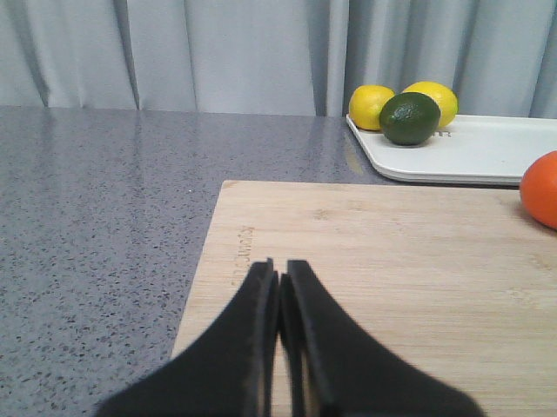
**Question:** Tell me the distance from the viewpoint to the point at [327, 209].
**Answer:** 32.8cm

**Question:** Compute the depth of the point at [192, 327] in camera coordinates.
**Answer:** 20.3cm

**Question:** What's the spatial distance between the point at [363, 127] and the point at [363, 173]?
**Answer:** 16.2cm

**Question:** how far is the point at [192, 327] from the point at [333, 23] in real life
**Answer:** 55.1cm

**Question:** So which is further, the point at [177, 364] or the point at [363, 173]?
**Answer:** The point at [363, 173]

**Question:** Can you tell how far the point at [363, 127] is from the camera?
**Answer:** 59.6cm

